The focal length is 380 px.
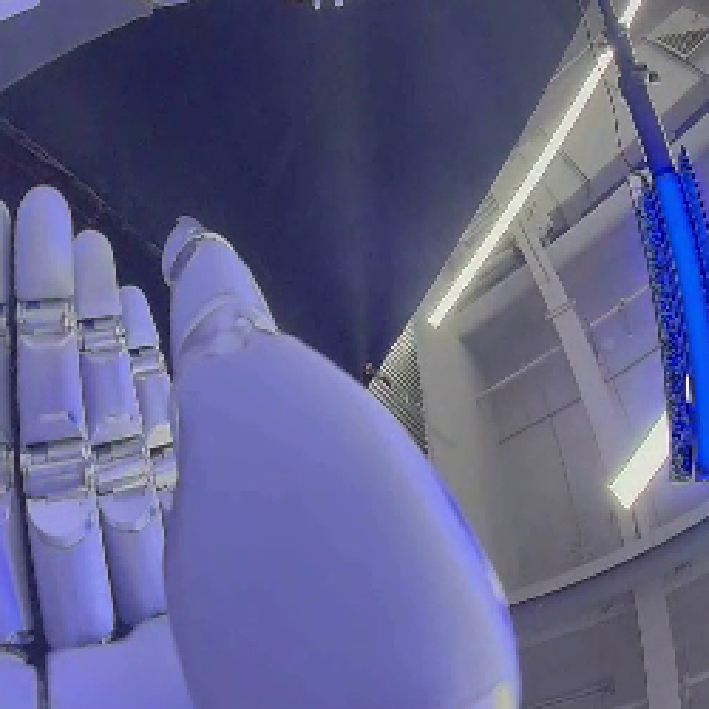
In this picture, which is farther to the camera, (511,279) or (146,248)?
(511,279)

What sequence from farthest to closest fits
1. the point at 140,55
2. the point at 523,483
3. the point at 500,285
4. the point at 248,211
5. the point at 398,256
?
1. the point at 500,285
2. the point at 523,483
3. the point at 398,256
4. the point at 248,211
5. the point at 140,55

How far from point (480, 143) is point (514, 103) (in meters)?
0.16

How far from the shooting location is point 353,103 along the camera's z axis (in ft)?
2.89

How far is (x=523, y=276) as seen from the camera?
3.04m

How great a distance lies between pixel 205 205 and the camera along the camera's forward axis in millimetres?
875

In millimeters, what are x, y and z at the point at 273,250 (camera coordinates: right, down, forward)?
(-215, -229, 1023)

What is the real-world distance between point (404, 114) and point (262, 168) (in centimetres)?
38.8

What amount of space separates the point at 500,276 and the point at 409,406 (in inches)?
69.55

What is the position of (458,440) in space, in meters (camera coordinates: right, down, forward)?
(0.620, 0.398, 2.255)

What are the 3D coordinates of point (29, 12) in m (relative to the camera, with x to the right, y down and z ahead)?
(-0.266, -0.260, 0.206)

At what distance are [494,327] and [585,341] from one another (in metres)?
1.06

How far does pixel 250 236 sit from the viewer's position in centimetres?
97.2

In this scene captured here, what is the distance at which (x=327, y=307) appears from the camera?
1197 mm

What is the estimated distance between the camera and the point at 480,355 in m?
3.20

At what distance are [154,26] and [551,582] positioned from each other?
2.54 m

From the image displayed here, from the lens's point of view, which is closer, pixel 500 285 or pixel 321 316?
pixel 321 316

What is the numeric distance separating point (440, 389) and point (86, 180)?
2.05m

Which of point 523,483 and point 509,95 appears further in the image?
point 523,483

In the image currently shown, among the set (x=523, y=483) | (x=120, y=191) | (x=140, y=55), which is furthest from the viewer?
(x=523, y=483)

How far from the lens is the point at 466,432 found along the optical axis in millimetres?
2442

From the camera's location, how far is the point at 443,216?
117.8 centimetres

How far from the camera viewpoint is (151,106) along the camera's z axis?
692 millimetres
